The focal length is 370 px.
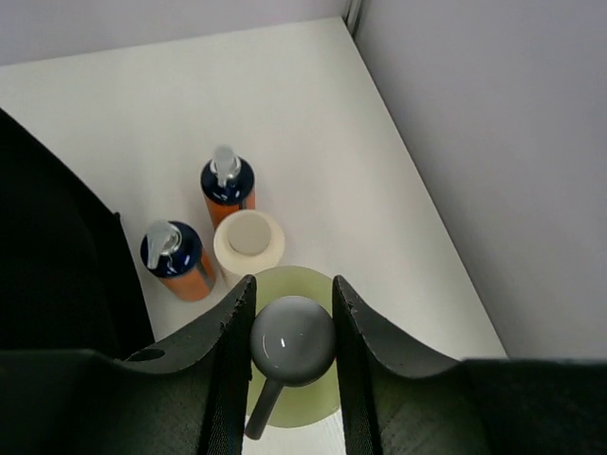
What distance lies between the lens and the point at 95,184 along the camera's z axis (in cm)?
49.9

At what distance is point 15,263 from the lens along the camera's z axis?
269 millimetres

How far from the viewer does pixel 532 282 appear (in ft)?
1.487

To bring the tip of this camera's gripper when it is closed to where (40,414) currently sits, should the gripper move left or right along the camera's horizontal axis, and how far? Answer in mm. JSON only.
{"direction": "left", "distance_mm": 19}

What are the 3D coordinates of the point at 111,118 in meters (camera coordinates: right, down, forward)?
(-0.281, -0.165, 0.540)

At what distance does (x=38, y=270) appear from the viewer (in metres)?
0.288

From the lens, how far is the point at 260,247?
338 mm

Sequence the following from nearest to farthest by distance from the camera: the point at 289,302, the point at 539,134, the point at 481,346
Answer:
the point at 289,302
the point at 539,134
the point at 481,346

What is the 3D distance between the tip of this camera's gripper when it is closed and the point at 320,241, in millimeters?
362

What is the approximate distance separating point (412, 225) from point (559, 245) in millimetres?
182

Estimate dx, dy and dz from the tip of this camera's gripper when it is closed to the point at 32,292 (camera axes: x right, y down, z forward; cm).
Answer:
(-19.8, 2.6, 12.5)

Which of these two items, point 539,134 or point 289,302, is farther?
point 539,134

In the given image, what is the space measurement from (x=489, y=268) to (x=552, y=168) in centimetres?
17.6

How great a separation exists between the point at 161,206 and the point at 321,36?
1.339 ft

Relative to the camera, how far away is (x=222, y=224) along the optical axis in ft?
1.173

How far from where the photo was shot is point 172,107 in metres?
0.559

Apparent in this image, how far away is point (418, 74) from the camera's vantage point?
554 mm

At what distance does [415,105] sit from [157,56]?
41.8cm

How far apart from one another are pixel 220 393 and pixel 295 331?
0.042 meters

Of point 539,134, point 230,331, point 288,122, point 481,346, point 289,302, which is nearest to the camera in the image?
point 230,331

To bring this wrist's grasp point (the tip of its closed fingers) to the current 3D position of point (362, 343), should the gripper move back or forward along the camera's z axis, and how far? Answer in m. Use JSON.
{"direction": "back", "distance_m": 0.066}

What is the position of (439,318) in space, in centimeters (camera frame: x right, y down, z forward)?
(18.0, 11.6, 49.0)

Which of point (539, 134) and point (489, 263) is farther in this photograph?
point (489, 263)

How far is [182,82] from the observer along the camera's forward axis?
1.893 feet

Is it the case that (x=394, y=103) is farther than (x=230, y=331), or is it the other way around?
(x=394, y=103)

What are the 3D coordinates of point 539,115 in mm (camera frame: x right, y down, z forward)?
(247, -121, 386)

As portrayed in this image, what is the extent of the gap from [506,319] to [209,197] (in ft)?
1.415
